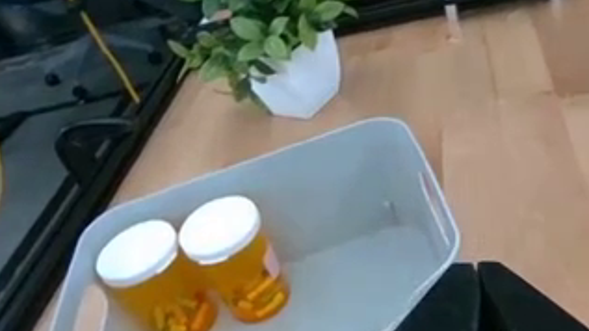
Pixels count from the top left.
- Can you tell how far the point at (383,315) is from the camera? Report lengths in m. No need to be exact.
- It's about 0.33 m away.
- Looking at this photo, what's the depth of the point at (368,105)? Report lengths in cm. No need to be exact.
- It's roughly 53 cm from the lens.
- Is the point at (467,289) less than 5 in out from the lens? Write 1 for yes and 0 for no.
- 1
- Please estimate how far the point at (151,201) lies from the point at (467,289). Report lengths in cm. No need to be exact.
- Around 31 cm, point to point.
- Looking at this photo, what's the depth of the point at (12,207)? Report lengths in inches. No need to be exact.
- It's roughly 94 in from the lens.
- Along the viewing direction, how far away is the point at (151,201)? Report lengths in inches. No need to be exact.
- Close to 15 in.
